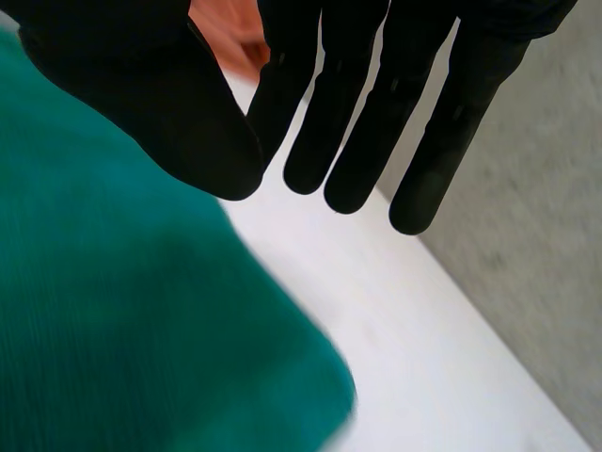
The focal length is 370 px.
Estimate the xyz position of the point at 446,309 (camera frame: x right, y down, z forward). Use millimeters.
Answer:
(200, 116, 498)

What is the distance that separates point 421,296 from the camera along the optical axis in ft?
1.54

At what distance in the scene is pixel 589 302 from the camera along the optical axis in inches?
20.29

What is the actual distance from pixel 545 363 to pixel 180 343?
22.61 inches

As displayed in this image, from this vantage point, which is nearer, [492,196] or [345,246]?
[345,246]

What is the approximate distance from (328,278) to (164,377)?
0.618 ft

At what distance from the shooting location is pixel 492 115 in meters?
0.58

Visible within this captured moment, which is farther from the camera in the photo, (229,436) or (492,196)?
(492,196)

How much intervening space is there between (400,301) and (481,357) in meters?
0.15

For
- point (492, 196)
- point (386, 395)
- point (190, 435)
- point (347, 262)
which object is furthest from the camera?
point (492, 196)

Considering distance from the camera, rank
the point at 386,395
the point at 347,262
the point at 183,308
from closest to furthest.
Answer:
the point at 183,308 < the point at 386,395 < the point at 347,262

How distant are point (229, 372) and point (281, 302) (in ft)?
0.24

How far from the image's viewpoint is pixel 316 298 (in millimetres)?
307

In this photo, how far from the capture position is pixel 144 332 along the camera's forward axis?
187 mm

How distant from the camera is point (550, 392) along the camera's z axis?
0.54 m

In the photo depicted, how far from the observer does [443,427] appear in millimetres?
303

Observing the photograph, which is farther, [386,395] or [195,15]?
[195,15]

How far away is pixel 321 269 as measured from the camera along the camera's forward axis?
34.3cm

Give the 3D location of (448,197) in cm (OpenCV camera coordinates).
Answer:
(25.2, -4.3, 62.0)

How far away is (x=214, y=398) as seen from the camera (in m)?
0.19

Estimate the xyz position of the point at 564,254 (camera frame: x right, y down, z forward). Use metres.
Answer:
(0.385, 0.046, 0.530)

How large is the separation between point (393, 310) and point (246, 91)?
1.215 feet

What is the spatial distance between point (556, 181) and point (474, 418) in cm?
37.3
